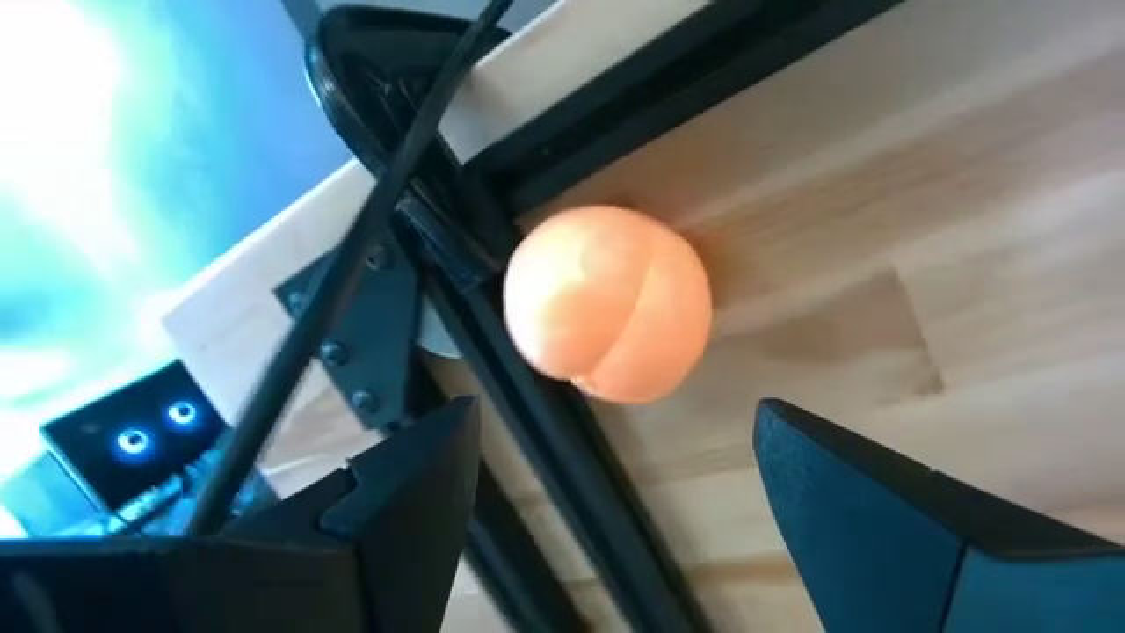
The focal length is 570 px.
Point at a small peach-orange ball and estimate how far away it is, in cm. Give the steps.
Pixel: (609, 303)
Edges: (513, 253), (704, 348)
Size in pixels = √((704 - 513)² + (348 - 253)²) = 213 px
Physical size ≈ 5.3 cm
Distance = focal length · physical size / size in pixels = 570 · 5.3 / 213 = 14.2 cm
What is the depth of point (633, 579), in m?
0.20
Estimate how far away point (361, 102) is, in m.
0.14
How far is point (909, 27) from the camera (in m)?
0.12
